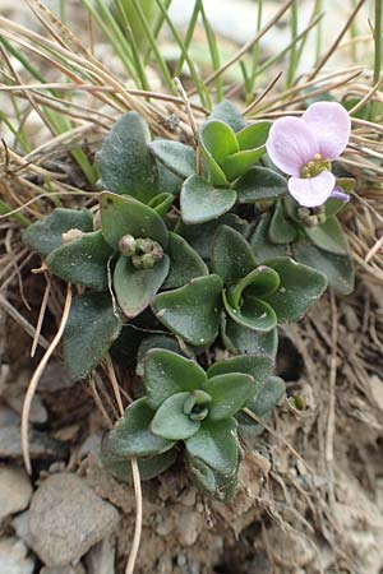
### The grey rock at (68, 519) — depth? A rough figure will do.
Close to 13 centimetres.

### how far the pink flower at (310, 151) from the dry grass blade at (37, 378)
A rough figure will do.
Best guess: 4 centimetres.

### What is the true 3D distance from the fleshy green leaf at (128, 160) to the grey rock at (68, 519)? A rough figure will do.
I'd say 4 centimetres.

### To grasp the grey rock at (68, 519), what opening width is needed? A rough figure will do.
That'd be about 1 centimetre.

### I want to know how far the pink flower at (310, 151) is from the camera. A rough figure will do.
The pink flower at (310, 151) sits about 13 centimetres away.

